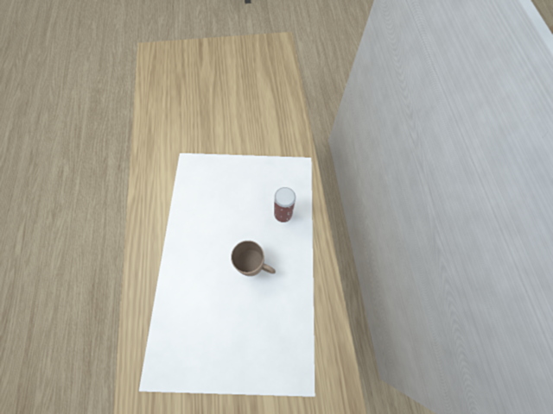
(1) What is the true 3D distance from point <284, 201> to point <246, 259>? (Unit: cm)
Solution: approx. 19.7 cm
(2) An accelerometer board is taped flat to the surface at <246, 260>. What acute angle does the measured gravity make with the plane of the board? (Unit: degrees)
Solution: approx. 90 deg
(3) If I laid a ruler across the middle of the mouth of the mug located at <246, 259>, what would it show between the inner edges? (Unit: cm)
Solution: approx. 7.5 cm
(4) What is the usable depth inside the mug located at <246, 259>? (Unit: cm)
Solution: approx. 8.7 cm
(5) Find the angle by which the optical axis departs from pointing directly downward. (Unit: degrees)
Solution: approx. 20 deg
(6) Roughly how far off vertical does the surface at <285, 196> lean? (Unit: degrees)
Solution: approx. 90 deg
